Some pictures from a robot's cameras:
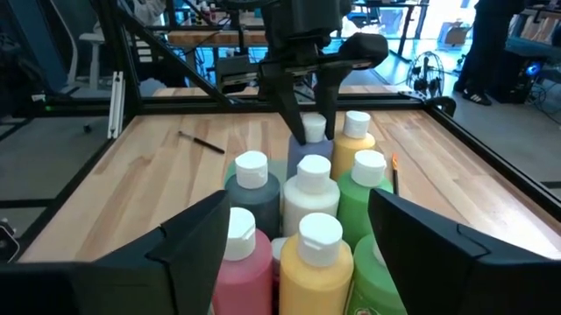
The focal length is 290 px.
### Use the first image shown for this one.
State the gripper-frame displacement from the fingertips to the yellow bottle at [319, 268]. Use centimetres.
The move is 1.4cm to the right, 7.3cm down and 4.6cm forward.

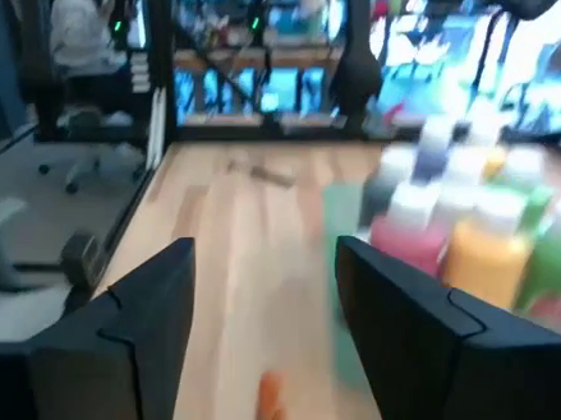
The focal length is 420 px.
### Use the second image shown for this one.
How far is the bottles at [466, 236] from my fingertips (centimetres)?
About 22.4cm from the bottles at [466, 236].

